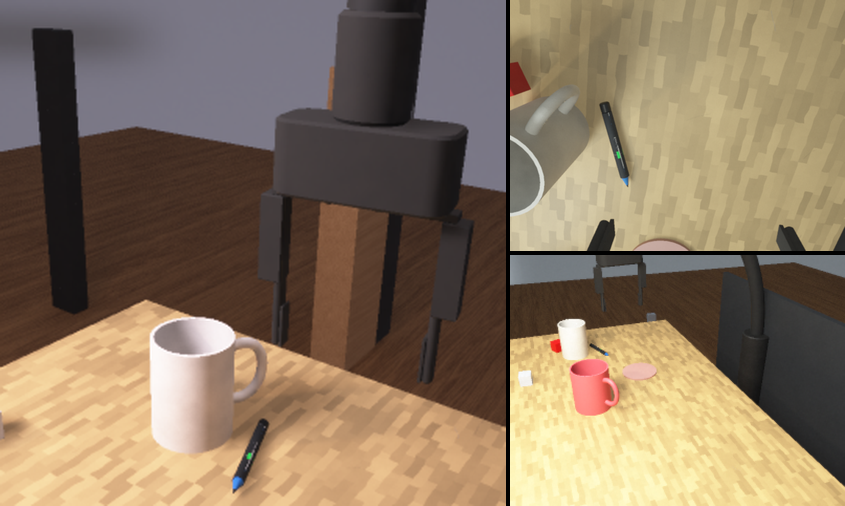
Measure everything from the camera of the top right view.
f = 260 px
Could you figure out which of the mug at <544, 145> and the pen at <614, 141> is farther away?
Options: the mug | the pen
the pen
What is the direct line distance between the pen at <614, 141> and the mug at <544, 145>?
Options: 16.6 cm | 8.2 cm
8.2 cm
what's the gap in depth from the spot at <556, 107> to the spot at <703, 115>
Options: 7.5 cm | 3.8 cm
7.5 cm
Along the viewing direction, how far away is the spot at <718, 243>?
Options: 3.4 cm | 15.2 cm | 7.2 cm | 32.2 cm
32.2 cm
